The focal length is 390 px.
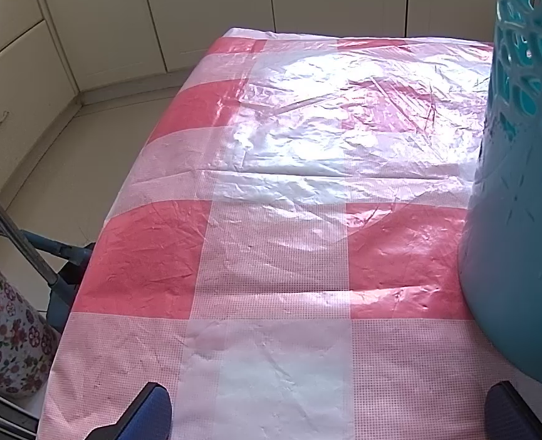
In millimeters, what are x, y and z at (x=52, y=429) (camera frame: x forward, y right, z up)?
(112, -86, -73)

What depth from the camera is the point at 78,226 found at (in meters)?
0.898

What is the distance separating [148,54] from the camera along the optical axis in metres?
1.170

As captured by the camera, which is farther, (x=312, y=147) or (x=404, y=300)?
(x=312, y=147)

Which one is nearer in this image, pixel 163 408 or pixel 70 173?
pixel 163 408

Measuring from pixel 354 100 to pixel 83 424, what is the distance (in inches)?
8.57

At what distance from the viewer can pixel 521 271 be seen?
88 millimetres

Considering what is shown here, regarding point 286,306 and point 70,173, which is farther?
point 70,173

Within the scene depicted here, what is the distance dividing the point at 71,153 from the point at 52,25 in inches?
19.17

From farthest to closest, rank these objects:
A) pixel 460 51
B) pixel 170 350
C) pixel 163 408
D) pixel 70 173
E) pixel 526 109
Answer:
pixel 70 173, pixel 460 51, pixel 170 350, pixel 163 408, pixel 526 109

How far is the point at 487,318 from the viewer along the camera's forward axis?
4.45 inches

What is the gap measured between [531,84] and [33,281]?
97.7 cm

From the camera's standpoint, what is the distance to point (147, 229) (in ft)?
0.558

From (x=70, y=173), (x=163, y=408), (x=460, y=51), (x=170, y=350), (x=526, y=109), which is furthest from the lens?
(x=70, y=173)

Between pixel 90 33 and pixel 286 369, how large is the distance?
1.366 m

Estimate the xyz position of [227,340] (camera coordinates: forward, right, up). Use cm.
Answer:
(13.0, -1.6, -4.2)

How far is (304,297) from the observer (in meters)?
0.138

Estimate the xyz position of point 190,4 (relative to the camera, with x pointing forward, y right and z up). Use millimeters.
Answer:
(1011, -257, 649)

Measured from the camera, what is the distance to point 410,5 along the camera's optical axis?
34.83 inches

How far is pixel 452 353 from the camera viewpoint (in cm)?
11.5

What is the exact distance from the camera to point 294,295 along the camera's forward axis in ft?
0.456

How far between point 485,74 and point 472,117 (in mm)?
74

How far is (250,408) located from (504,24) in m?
0.131
